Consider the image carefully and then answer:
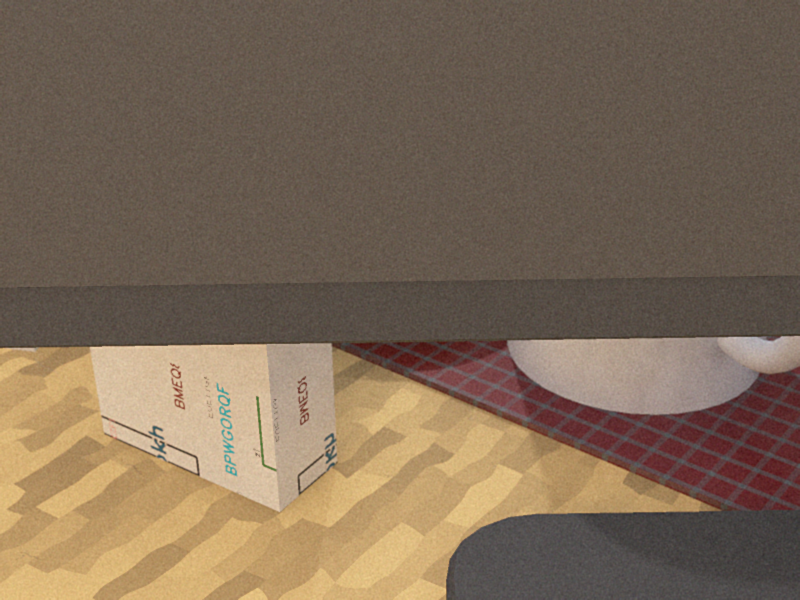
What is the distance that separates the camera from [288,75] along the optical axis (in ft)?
0.53

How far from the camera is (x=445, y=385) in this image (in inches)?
15.06

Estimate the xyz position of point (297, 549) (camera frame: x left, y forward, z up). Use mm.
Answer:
(29, 314, -69)

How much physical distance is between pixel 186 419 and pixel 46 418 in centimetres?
6.6

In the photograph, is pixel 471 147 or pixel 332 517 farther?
pixel 332 517

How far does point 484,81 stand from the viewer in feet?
0.53

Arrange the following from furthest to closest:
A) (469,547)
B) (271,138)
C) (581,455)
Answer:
1. (581,455)
2. (469,547)
3. (271,138)

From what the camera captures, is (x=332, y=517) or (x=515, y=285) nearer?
(x=515, y=285)

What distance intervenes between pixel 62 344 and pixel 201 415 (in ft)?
0.49

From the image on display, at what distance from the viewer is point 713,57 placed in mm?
161

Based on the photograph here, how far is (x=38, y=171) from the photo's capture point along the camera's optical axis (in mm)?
169

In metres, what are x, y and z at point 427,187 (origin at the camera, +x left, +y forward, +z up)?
(-0.004, 0.171, 0.017)

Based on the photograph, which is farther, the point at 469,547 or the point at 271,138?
the point at 469,547

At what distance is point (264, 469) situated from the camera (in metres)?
0.32

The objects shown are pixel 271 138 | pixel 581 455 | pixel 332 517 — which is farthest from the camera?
pixel 581 455

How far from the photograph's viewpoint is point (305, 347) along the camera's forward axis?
1.040ft

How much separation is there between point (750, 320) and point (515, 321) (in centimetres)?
3.8

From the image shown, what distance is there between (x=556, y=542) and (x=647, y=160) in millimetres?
157

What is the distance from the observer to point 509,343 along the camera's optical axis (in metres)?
0.40

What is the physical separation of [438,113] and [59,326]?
7.0 centimetres

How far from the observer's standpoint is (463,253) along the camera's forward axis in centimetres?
17.6

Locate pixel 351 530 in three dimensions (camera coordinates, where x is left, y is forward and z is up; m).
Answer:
(0.014, 0.321, -0.066)

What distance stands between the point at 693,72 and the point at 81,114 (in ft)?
0.29
